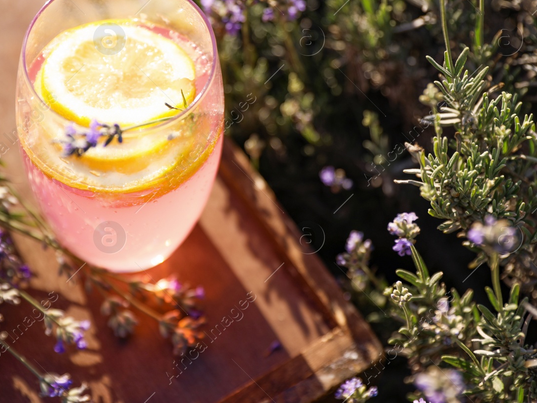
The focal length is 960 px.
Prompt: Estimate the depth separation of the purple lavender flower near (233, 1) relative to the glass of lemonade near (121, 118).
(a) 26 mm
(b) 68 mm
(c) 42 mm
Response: b

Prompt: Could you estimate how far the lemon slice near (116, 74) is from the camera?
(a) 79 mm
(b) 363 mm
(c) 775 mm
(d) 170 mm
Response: b

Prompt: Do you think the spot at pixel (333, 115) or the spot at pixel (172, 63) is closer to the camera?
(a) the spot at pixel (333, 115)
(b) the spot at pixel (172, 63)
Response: b

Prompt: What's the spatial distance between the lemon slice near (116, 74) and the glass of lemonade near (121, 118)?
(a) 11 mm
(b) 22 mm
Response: b

